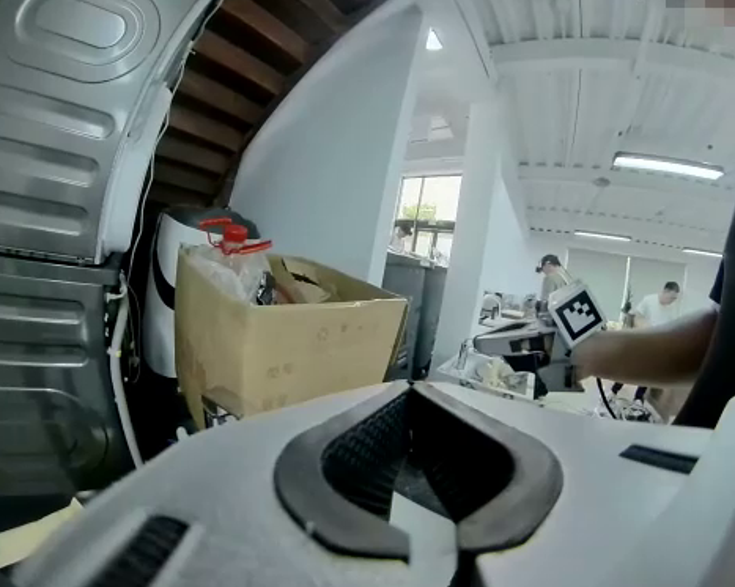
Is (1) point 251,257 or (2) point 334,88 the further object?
(2) point 334,88

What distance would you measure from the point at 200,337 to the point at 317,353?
0.26 meters

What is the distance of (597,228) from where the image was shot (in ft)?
10.38

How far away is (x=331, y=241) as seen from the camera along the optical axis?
3.529ft

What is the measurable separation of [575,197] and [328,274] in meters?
4.26

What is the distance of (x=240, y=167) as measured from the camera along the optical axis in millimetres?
1943

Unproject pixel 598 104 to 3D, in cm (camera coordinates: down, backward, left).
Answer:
(-157.0, -103.0, -190.5)

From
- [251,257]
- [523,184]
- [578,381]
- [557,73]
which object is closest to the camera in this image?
[578,381]

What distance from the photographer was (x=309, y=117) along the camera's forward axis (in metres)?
1.27

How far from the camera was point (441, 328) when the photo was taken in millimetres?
1645

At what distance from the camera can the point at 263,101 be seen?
1.30m

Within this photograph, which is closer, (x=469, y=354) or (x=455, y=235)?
(x=469, y=354)

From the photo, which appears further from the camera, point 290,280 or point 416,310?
point 416,310

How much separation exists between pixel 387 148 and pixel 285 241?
0.77 m

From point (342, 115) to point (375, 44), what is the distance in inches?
20.62

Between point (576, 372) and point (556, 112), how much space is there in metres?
2.53

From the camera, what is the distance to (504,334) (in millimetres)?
315

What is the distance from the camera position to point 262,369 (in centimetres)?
42.6

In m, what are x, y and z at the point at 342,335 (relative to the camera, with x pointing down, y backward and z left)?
(0.101, -0.567, 0.060)

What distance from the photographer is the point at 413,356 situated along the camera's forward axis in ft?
5.21

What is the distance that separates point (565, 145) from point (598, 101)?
0.82 m

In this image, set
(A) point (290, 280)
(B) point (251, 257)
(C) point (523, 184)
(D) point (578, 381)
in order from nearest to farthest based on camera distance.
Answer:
(D) point (578, 381) < (B) point (251, 257) < (A) point (290, 280) < (C) point (523, 184)

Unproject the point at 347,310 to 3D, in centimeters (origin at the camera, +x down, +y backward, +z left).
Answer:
(4.0, -55.2, 4.7)
